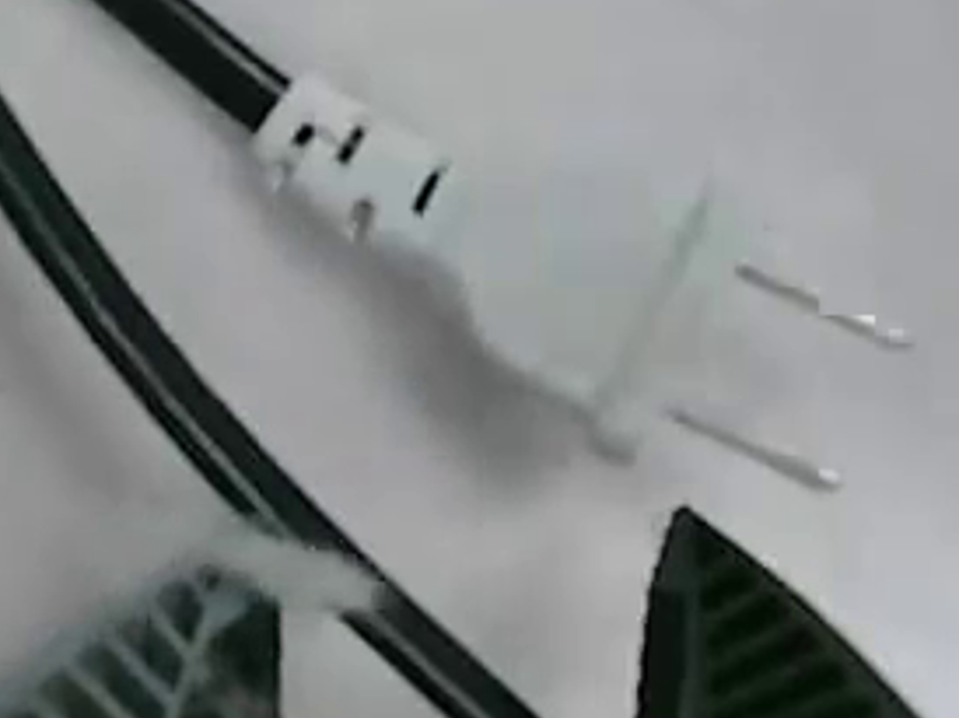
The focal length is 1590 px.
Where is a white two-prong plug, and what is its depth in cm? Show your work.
Position in the image: (593, 278)
Edge pixels: (505, 361), (644, 181)
Apparent span = √((644 - 505)² + (361 - 181)²) = 227 px
Physical span ≈ 2.0 cm
Depth = focal length · physical span / apparent span = 1590 · 2.0 / 227 = 14.0 cm
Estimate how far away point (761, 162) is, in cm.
14.5
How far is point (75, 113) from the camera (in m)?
0.141
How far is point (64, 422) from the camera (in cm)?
14.6
